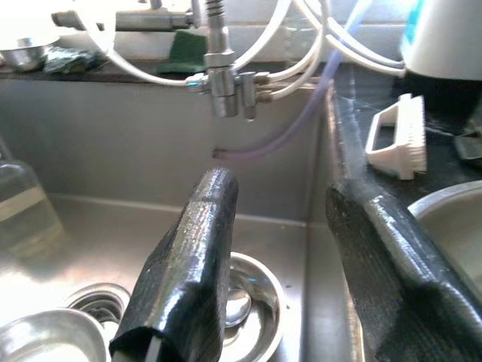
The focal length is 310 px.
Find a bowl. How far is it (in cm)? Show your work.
Pixel: (245, 302)
Endpoints: (237, 324), (239, 289)
Size in pixels = √((239 − 237)² + (324 − 289)²) = 35 px
Actual size ≈ 4.0 cm
Depth = focal length × actual size ÷ size in pixels = 310 × 4.0 ÷ 35 = 35.4 cm
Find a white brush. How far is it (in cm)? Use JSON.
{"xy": [399, 136], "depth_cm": 19.1}
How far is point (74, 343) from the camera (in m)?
0.347
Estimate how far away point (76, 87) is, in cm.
41.9
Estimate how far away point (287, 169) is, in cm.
41.7
